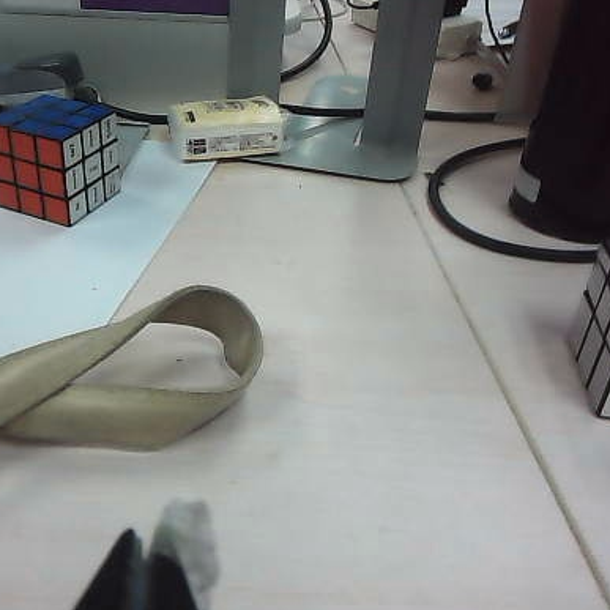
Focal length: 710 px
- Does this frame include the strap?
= yes
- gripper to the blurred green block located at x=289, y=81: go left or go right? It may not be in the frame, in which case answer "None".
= None
